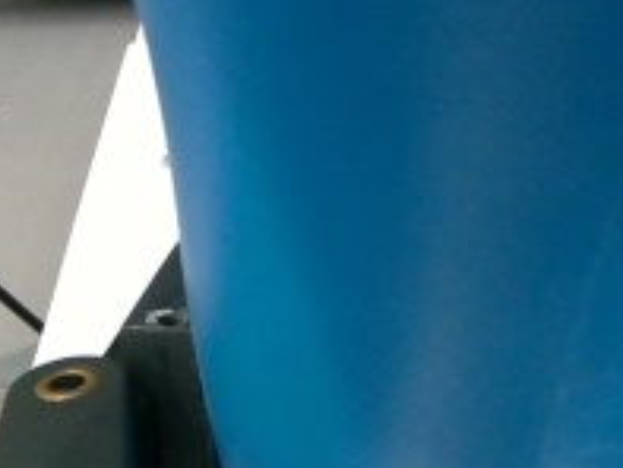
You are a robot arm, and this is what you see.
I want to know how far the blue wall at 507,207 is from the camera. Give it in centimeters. From the viewpoint of this photo, the blue wall at 507,207 is 4.4 cm away.
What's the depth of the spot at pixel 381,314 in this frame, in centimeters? The distance from the camera to the spot at pixel 381,314 is 5.2 cm.
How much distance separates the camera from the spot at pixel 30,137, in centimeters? The spot at pixel 30,137 is at a depth of 162.0 cm.
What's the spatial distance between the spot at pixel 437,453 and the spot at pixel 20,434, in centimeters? Going straight from the spot at pixel 437,453 to the spot at pixel 20,434 covers 4.0 cm.
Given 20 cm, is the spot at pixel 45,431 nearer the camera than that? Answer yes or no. Yes
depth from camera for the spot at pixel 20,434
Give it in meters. From the viewpoint of this photo, the spot at pixel 20,434 is 0.068 m away.
